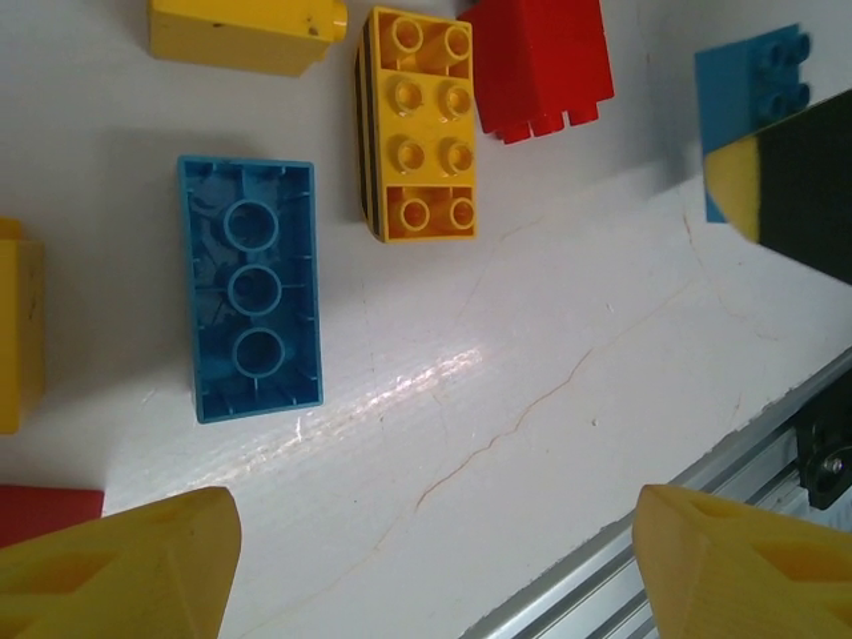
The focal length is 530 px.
Q1. Suppose the upturned blue lego at 250,286 is slid to the left in the camera's view while the gripper stays still. Relative to the gripper, is the upturned blue lego at 250,286 moving away from it or toward it?
A) away from it
B) toward it
A1. A)

Q2. Sliding the upturned blue lego at 250,286 straight sideways out of the frame, which way is the shorter trip, right or left?
A) left
B) right
A2. A)

